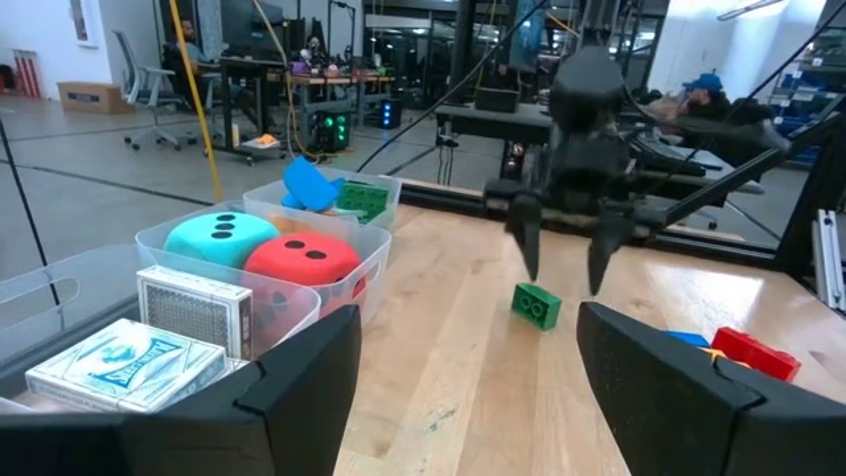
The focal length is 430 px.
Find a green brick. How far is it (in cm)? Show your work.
Position in the image: (537, 307)
Opposite edges: (515, 293), (557, 317)
Span in pixels = √((557 − 515)² + (317 − 293)²) = 48 px
True span ≈ 5.3 cm
Distance = focal length × true span / span in pixels = 430 × 5.3 / 48 = 47.5 cm
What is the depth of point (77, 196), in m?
2.56
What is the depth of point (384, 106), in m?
4.17
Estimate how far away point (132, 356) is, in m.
0.29
